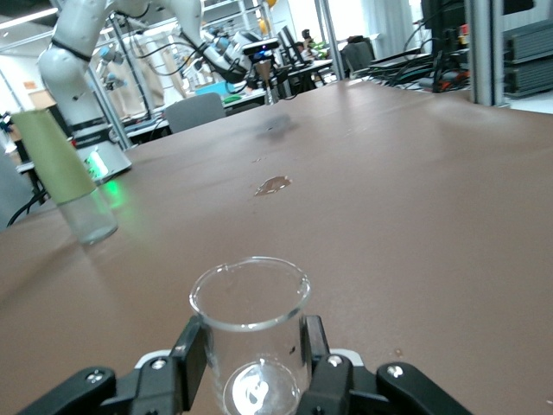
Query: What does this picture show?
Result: A black gripper is at a clear glass over a brown tabletop, with a white robot arm and a cluttered workspace in the background.
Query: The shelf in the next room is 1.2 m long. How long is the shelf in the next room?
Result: The shelf in the next room is 1.2 m long.
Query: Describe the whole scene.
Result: A brown table fills most of the view, with a clear glass between the black gripper fingers at the bottom and a small wet-looking spot further back on the surface. On the left stands another clear container with a green upper part, near the base of a white robot arm. Behind the table are chairs, cables, metal posts and other equipment in a bright room.
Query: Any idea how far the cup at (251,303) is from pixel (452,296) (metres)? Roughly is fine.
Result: 0.17 meters
